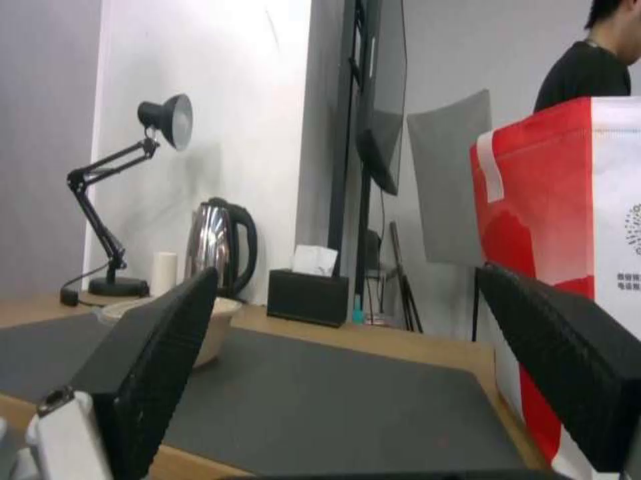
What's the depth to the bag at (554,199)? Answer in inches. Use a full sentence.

In this image, the depth of the bag at (554,199) is roughly 11.9in.

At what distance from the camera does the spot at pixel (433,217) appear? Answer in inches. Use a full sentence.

By my estimate, the spot at pixel (433,217) is 72.4in from the camera.

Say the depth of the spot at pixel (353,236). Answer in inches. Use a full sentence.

The z-distance from the camera to the spot at pixel (353,236) is 58.7in.

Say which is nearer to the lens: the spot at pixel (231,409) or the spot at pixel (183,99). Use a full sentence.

In the comparison between the spot at pixel (231,409) and the spot at pixel (183,99), the closer to the camera is the spot at pixel (231,409).

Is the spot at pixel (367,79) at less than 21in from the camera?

no

